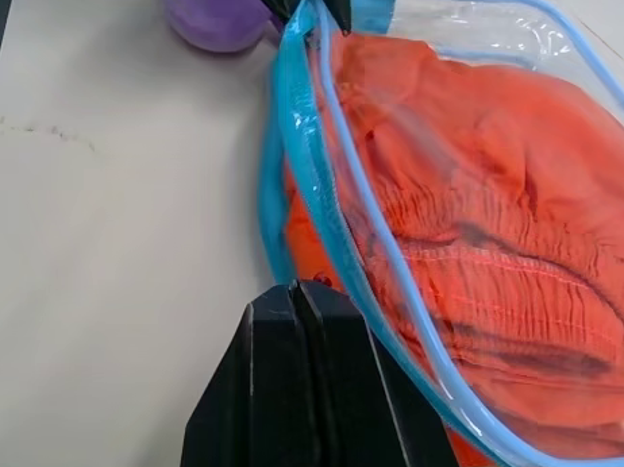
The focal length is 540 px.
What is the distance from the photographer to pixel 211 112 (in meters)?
0.260

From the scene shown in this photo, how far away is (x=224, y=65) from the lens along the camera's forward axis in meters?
0.281

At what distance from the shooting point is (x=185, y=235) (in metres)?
0.218

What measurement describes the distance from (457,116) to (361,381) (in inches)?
7.02

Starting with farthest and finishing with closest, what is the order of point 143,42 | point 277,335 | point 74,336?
point 143,42 → point 74,336 → point 277,335

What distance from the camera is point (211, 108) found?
0.261m

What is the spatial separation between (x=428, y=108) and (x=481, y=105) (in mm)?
25

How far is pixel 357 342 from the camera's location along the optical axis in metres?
0.070

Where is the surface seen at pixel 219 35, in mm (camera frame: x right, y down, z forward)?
(-46, -97, 262)

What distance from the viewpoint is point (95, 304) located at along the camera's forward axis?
193 millimetres

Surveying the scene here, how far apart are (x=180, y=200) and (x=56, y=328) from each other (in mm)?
74

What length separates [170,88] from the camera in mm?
266

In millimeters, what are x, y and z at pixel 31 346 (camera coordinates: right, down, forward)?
(-99, 40, 179)

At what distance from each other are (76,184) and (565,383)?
0.652 feet

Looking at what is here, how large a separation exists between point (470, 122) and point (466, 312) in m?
0.096

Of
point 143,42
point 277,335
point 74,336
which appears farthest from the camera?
point 143,42

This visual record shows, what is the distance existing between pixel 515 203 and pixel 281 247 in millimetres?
84

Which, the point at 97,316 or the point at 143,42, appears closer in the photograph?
the point at 97,316

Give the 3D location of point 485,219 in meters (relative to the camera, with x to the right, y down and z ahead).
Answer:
(0.057, -0.005, 0.183)

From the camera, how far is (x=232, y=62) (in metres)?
0.283

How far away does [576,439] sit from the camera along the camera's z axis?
0.156 m
